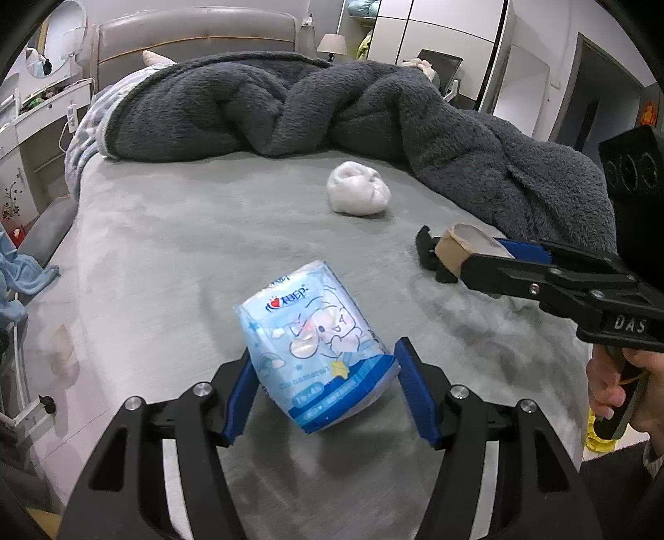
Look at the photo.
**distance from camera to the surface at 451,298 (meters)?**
0.186 meters

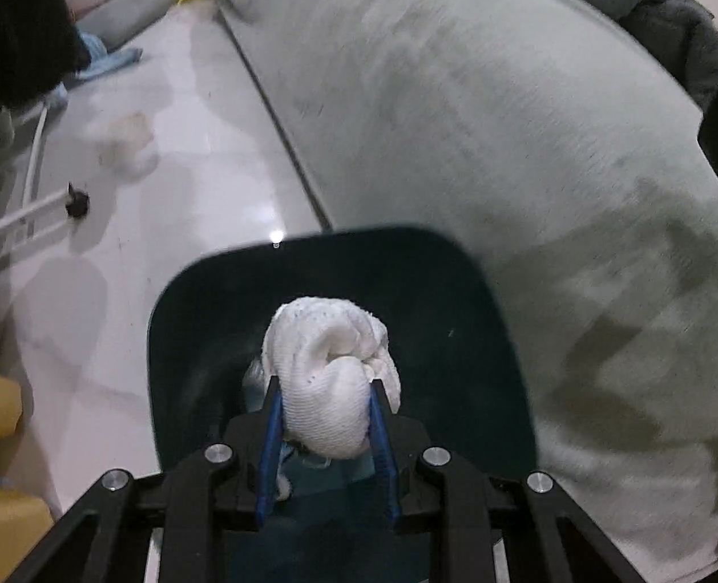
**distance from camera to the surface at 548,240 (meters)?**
0.172 meters

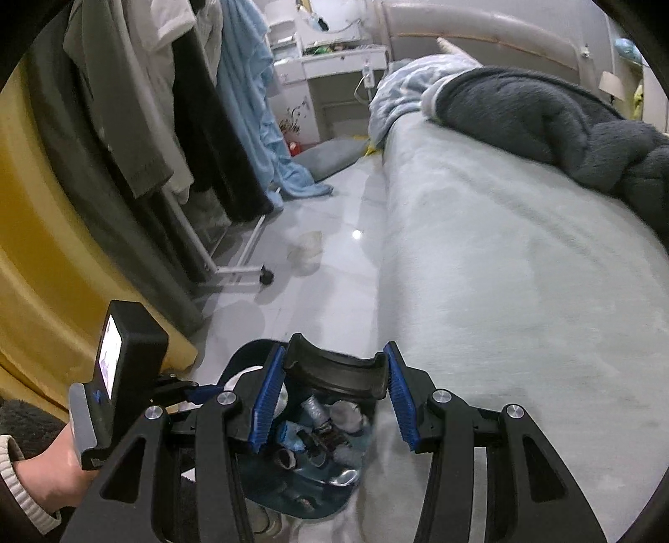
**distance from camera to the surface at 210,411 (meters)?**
0.066 meters

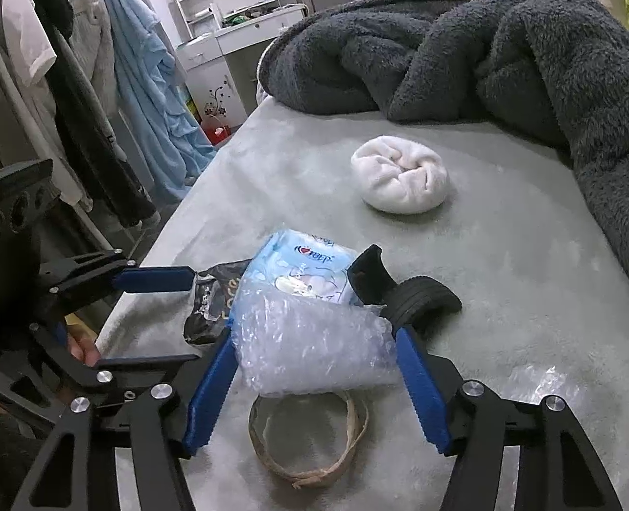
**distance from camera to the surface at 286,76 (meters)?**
0.382 meters

